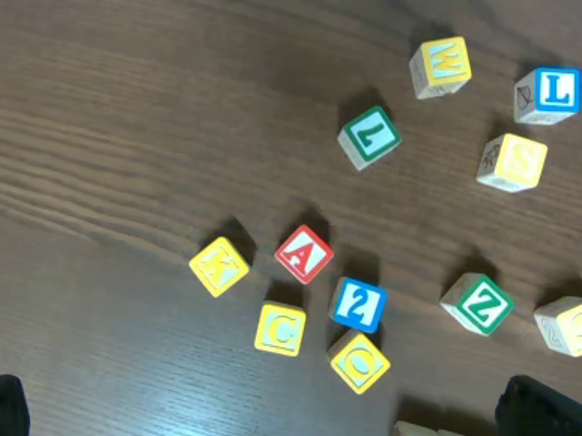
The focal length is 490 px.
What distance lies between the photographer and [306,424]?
13.67 inches

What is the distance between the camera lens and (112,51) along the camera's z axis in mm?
363

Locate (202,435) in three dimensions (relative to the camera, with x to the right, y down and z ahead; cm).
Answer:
(-6.4, 15.7, 34.3)

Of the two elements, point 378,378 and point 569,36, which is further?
point 569,36

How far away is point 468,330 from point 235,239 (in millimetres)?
180

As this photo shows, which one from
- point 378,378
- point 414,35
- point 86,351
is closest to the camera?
point 378,378

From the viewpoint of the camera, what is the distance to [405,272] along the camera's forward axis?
0.36m

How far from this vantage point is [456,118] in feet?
1.22

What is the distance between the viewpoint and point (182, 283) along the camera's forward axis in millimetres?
351

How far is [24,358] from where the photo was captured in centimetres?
34.1

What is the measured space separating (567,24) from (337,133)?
0.19 m

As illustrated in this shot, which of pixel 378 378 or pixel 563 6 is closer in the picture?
pixel 378 378

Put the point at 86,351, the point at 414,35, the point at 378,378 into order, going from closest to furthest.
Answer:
the point at 378,378 → the point at 86,351 → the point at 414,35

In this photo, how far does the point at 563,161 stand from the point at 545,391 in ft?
1.09

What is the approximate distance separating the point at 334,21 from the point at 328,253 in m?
0.18

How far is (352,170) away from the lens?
36.4cm

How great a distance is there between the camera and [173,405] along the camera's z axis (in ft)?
1.13

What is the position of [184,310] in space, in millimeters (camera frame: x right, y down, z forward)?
(-78, 67, 350)

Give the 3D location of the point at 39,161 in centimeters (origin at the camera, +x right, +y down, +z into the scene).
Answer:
(-18.8, -4.2, 35.4)

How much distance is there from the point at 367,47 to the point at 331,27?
3.1 centimetres

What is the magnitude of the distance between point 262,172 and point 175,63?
0.345ft

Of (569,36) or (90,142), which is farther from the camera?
(569,36)

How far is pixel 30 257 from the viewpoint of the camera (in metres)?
0.35
